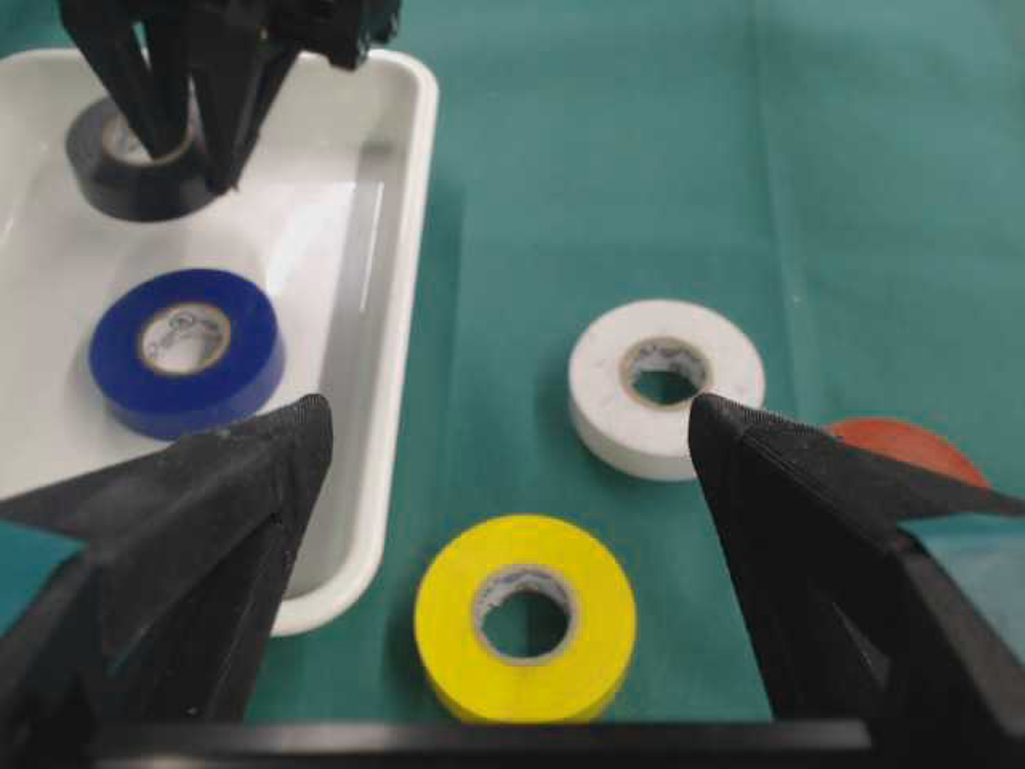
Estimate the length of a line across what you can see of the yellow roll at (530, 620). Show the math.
Actual size ≈ 7.4 cm
Opposite edges: (415, 620), (635, 620)
Apparent size = 635 − 415 = 220 px
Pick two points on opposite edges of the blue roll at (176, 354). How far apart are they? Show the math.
Actual size ≈ 7.3 cm
Opposite edges: (95, 377), (277, 326)
Apparent size = √((277 − 95)² + (377 − 326)²) = 189 px
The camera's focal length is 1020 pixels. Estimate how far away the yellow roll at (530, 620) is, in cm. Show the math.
Distance = focal length × actual size ÷ apparent size = 1020 × 7.4 ÷ 220 = 34.3 cm
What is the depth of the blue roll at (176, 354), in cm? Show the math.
Distance = focal length × actual size ÷ apparent size = 1020 × 7.3 ÷ 189 = 39.4 cm
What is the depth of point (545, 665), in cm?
33.4
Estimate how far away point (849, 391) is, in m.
0.419
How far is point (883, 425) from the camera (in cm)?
38.6
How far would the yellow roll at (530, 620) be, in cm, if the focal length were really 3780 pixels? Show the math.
Distance = focal length × actual size ÷ apparent size = 3780 × 7.4 ÷ 220 = 127.1 cm
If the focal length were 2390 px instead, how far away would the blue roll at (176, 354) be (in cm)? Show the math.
Distance = focal length × actual size ÷ apparent size = 2390 × 7.3 ÷ 189 = 92.3 cm
